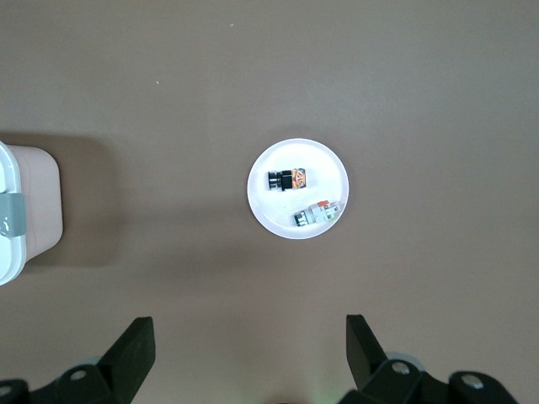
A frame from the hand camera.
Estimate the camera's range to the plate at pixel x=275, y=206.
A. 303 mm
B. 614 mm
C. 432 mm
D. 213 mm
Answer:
B.
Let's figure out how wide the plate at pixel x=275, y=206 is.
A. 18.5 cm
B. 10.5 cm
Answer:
A.
